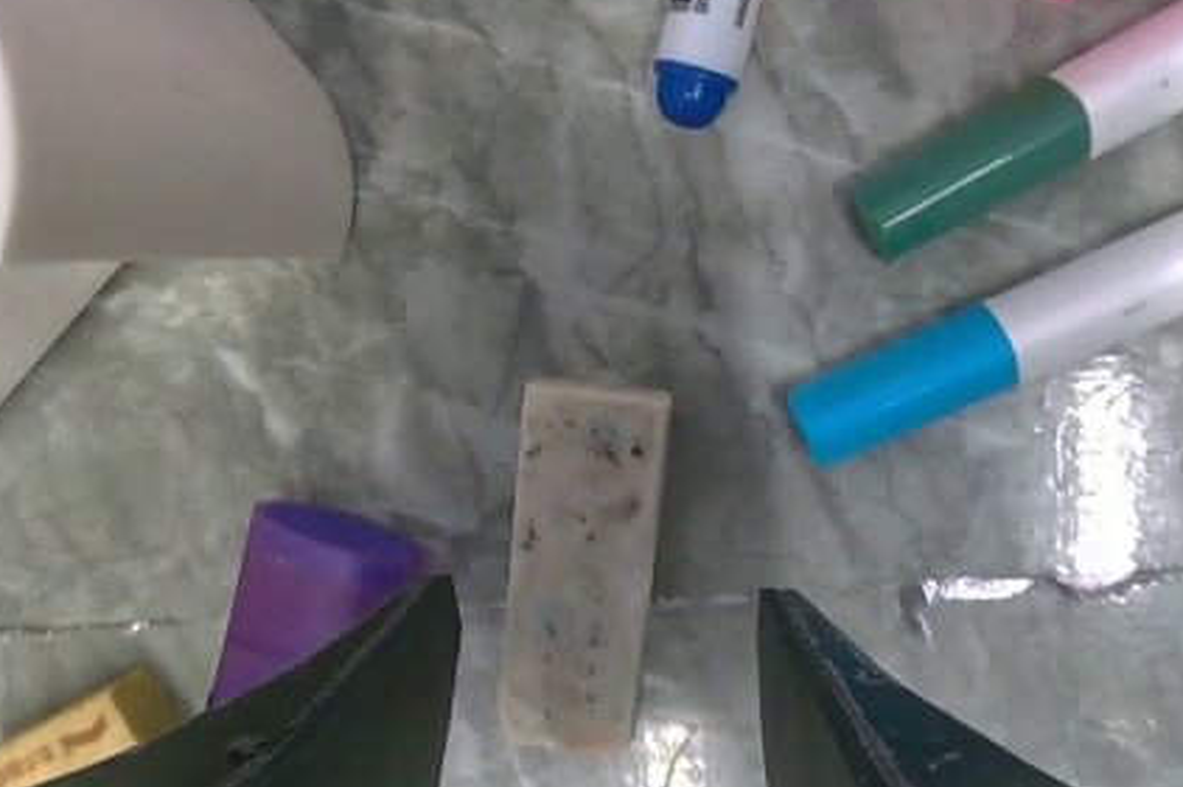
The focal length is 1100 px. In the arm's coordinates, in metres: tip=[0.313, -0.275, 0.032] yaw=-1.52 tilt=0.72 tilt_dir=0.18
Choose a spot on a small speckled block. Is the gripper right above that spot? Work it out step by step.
Small speckled block: pixel (590, 561)
Going straight down, the gripper lands at: (615, 594)
Gap right in the image ~ -0.004 m
Gap up in the image ~ 0.005 m
Image right, in the arm's axes = (cos(yaw), sin(yaw)) = (cos(-1.52), sin(-1.52)) = (0.051, -0.999)
Image up, in the arm's axes = (-sin(yaw), cos(yaw)) = (0.999, 0.051)
Move = gap right * image right + gap up * image up = -0.004 * (0.051, -0.999) + 0.005 * (0.999, 0.051) = (0.005, 0.004) m
Goal = tip + move = (0.313, -0.275) + (0.005, 0.004) = (0.318, -0.271) m
Length of the move = sqrt(0.005**2 + 0.004**2) = 0.006 m
Lined up (within 0.02 m)? 0.006 < 0.02, so yes
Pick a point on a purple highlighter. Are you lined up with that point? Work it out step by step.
Purple highlighter: pixel (309, 600)
Going straight down, the gripper lands at: (615, 594)
Gap right in the image ~ -0.043 m
Gap up in the image ~ -0.001 m
Image right, in the arm's axes = (cos(yaw), sin(yaw)) = (cos(-1.52), sin(-1.52)) = (0.051, -0.999)
Image up, in the arm's axes = (-sin(yaw), cos(yaw)) = (0.999, 0.051)
Move = gap right * image right + gap up * image up = -0.043 * (0.051, -0.999) + (-0.001) * (0.999, 0.051) = (-0.003, 0.043) m
Goal = tip + move = (0.313, -0.275) + (-0.003, 0.043) = (0.310, -0.232) m
Length of the move = sqrt((-0.003)**2 + 0.043**2) = 0.043 m
Lined up (within 0.02 m)? 0.043 >= 0.02, so no
